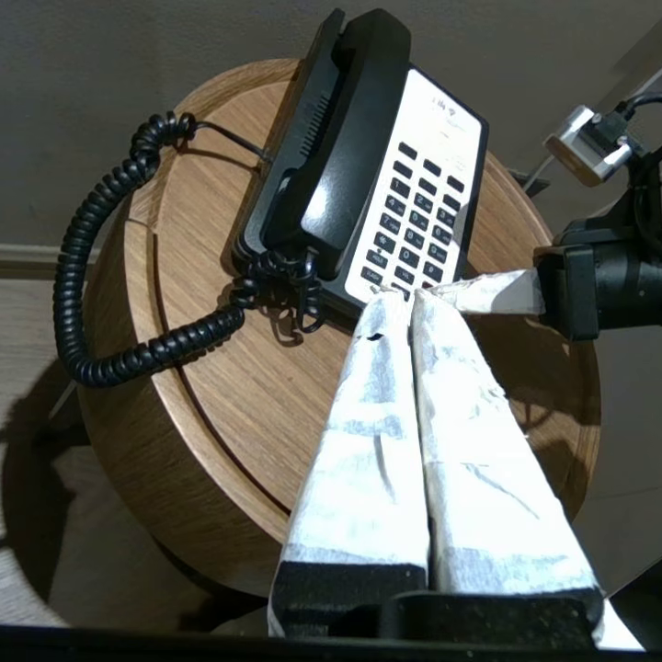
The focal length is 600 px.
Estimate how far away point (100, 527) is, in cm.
83.3
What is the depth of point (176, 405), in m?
0.314
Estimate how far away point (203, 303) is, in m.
0.352
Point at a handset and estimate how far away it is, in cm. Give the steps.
Location: (331, 182)
Edge pixels: (320, 132), (383, 156)
Size in pixels = √((383 − 320)² + (156 − 132)²) = 67 px
Physical size ≈ 4.3 cm
Depth = focal length × physical size ÷ size in pixels = 600 × 4.3 ÷ 67 = 38.5 cm
